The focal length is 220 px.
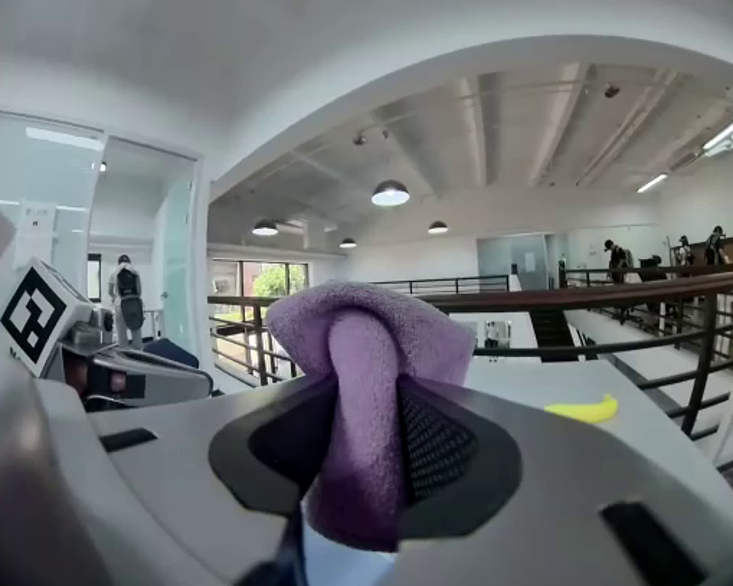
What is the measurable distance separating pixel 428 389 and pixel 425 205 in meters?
6.537

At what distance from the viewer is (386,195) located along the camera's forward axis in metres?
2.712

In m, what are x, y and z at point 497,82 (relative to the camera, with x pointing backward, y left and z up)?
(-1.911, -1.830, 2.881)

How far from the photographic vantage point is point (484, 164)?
413.6 cm

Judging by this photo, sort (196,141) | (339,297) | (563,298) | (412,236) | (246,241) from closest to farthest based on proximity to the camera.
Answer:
(339,297)
(563,298)
(196,141)
(246,241)
(412,236)

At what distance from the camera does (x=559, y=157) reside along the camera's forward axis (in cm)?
327.2

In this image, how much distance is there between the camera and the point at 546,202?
4.297 m

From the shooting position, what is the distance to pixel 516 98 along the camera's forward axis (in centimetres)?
218.4

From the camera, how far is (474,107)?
2502mm

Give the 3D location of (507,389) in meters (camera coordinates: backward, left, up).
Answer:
(-0.521, -0.387, -0.276)

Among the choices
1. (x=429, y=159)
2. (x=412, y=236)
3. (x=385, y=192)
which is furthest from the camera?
(x=412, y=236)

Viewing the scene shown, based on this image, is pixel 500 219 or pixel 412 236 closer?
pixel 500 219

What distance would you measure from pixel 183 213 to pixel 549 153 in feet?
20.208

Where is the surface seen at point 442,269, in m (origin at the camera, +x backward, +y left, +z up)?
(-5.838, -2.136, 0.625)

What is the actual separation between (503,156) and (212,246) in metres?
6.950

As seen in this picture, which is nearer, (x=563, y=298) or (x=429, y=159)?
(x=563, y=298)

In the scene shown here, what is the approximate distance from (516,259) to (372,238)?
4.229 meters

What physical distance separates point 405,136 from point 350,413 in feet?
14.700

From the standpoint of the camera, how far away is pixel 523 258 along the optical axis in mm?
5013

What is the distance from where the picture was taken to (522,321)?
11.527 ft

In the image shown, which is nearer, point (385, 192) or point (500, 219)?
point (385, 192)

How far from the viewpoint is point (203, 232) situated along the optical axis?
6.015 ft

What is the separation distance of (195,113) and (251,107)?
2.210ft
